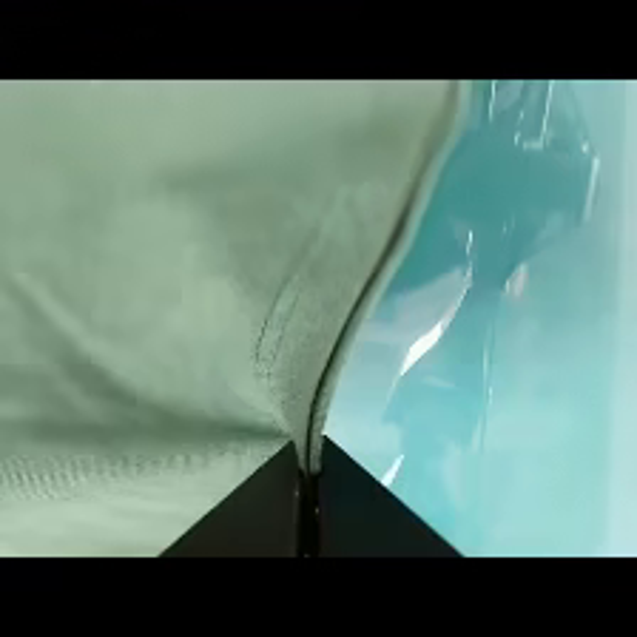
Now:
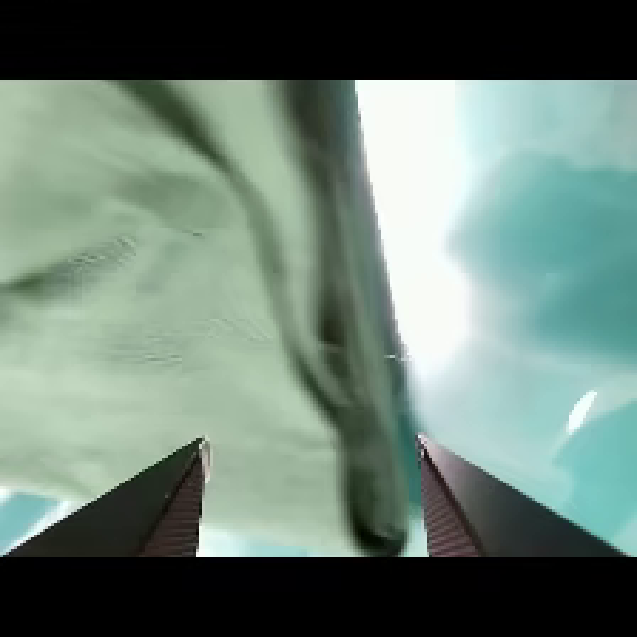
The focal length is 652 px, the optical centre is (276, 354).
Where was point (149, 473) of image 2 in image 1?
on the gripper
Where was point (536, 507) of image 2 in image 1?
on the gripper
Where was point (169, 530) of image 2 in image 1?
on the gripper
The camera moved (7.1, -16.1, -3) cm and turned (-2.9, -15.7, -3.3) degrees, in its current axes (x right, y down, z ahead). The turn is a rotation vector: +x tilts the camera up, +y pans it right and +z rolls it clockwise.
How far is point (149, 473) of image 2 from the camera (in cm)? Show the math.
Match in image 1: it moves with the camera, so can't triangulate
Depth ~ 14.3 cm
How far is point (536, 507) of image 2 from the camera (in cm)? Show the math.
Match in image 1: it moves with the camera, so can't triangulate
Depth ~ 12.1 cm
